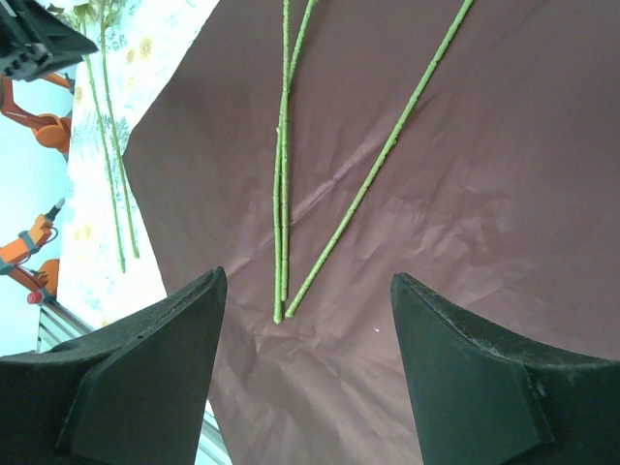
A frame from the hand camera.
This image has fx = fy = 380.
whether point 192,409 is farther from the viewer than point 411,228
A. Yes
B. No

B. No

Okay, point 306,226 versus point 13,282: which one's closer to the camera?
A. point 306,226
B. point 13,282

A. point 306,226

how far between point 411,228 and point 192,409
A. 0.219 m
B. 0.115 m

A. 0.219 m

